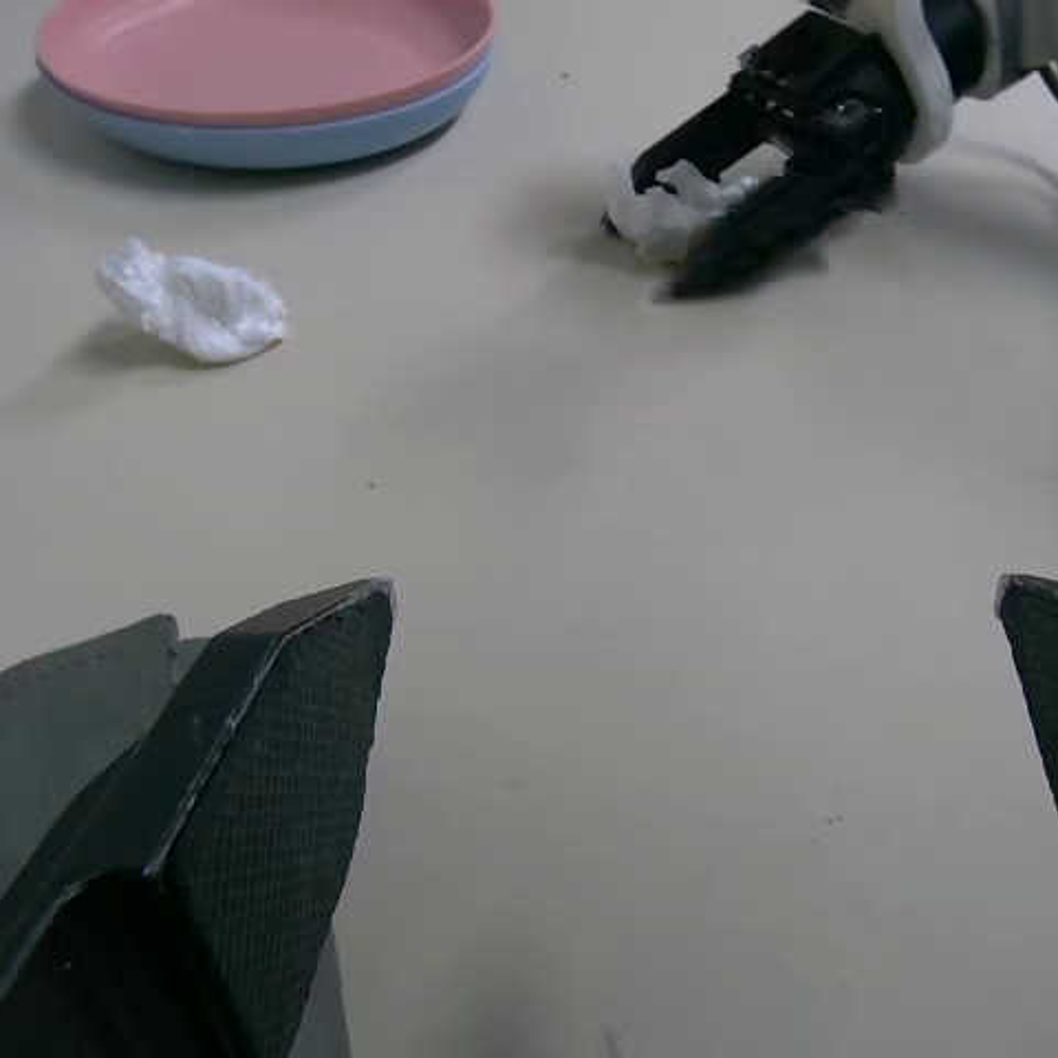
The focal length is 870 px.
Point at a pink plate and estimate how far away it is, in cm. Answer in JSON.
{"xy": [168, 60], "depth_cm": 40.7}
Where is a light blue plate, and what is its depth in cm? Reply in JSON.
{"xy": [355, 137], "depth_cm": 34.7}
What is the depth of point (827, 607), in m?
0.214
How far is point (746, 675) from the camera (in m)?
0.200
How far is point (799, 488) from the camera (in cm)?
24.2
